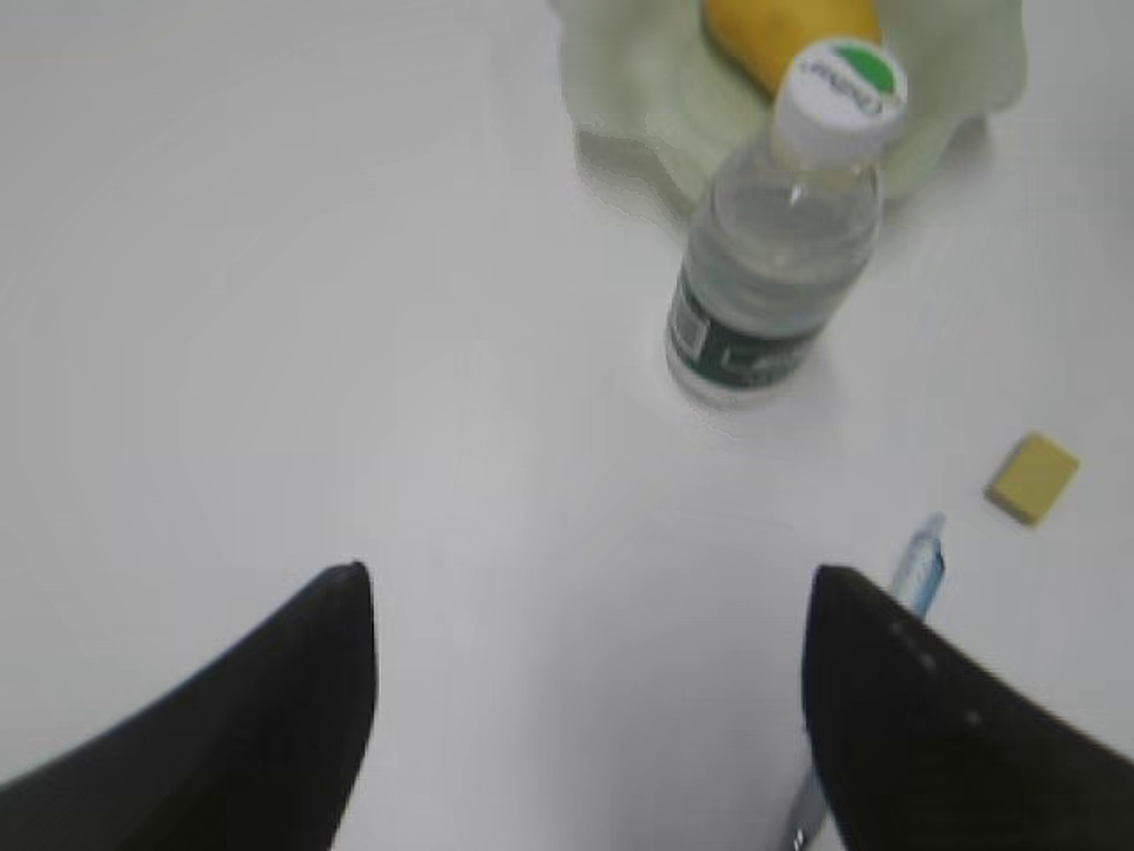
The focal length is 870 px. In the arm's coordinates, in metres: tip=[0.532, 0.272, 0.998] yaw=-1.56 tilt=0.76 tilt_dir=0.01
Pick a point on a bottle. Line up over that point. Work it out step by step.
Bottle: at (771, 266)
Going straight down, the gripper lands at: (575, 706)
Gap right in the image: about 0.060 m
Gap up in the image: about 0.122 m
Image right, in the arm's axes = (cos(yaw), sin(yaw)) = (cos(-1.56), sin(-1.56)) = (0.011, -1.000)
Image up, in the arm's axes = (-sin(yaw), cos(yaw)) = (1.000, 0.011)
Move = gap right * image right + gap up * image up = 0.060 * (0.011, -1.000) + 0.122 * (1.000, 0.011) = (0.123, -0.059) m
Target = tip + move = (0.532, 0.272) + (0.123, -0.059) = (0.655, 0.213) m
Distance to move = sqrt(0.123^2 + (-0.059)^2) = 0.136 m
Lined up before moving (within 0.02 m)? 0.136 >= 0.02, so no
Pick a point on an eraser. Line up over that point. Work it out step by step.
Eraser: at (1033, 479)
Going straight down, the gripper lands at: (575, 706)
Gap right in the image: about 0.181 m
Gap up in the image: about 0.085 m
Image right, in the arm's axes = (cos(yaw), sin(yaw)) = (cos(-1.56), sin(-1.56)) = (0.011, -1.000)
Image up, in the arm's axes = (-sin(yaw), cos(yaw)) = (1.000, 0.011)
Move = gap right * image right + gap up * image up = 0.181 * (0.011, -1.000) + 0.085 * (1.000, 0.011) = (0.087, -0.180) m
Target = tip + move = (0.532, 0.272) + (0.087, -0.180) = (0.619, 0.092) m
Distance to move = sqrt(0.087^2 + (-0.180)^2) = 0.200 m
Lined up before moving (within 0.02 m)? 0.200 >= 0.02, so no
